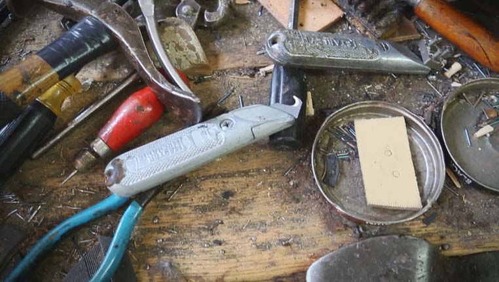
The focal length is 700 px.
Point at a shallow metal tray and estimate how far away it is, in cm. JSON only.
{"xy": [352, 172], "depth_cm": 53.7}
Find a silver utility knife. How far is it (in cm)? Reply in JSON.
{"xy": [196, 146], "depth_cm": 49.7}
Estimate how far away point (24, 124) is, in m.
0.51
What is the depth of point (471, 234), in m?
0.52
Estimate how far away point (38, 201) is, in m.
0.52
